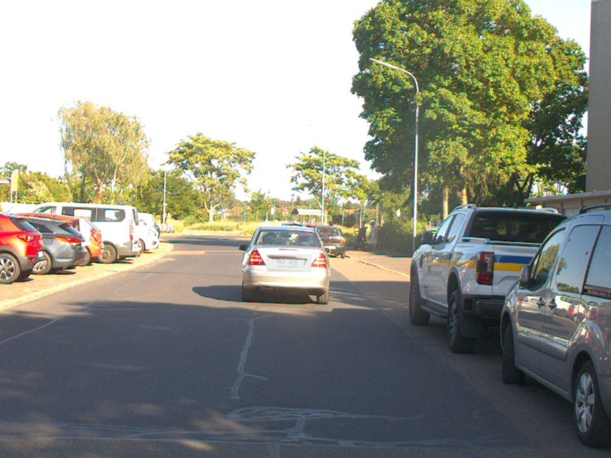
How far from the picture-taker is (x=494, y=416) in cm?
856

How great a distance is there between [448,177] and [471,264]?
38.9 m

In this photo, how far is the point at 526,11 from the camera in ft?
158

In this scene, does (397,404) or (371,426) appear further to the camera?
(397,404)

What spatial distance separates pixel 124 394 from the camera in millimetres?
8811

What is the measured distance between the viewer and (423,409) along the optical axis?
28.4 feet

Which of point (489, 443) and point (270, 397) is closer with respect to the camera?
point (489, 443)

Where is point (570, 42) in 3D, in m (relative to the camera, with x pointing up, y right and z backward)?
(13.80, 20.64, -76.66)

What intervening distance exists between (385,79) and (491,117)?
5.43 metres

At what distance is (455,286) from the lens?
518 inches

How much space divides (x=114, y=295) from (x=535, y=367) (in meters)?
12.0

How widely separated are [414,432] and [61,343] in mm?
6004

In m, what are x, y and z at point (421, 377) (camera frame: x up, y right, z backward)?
(-1.50, 1.24, -10.50)

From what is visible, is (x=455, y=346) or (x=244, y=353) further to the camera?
(x=455, y=346)

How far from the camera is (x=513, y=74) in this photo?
49.3 metres

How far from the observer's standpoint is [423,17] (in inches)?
1870

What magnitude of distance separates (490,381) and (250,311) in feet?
23.6

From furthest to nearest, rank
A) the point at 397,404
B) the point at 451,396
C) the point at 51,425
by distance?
the point at 451,396
the point at 397,404
the point at 51,425

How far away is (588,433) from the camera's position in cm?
759

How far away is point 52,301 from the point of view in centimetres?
1820

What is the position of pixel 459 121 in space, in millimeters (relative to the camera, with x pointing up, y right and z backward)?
(4902, 7329, -46757)

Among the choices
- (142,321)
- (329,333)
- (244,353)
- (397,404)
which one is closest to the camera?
(397,404)

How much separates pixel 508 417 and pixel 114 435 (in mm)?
3412
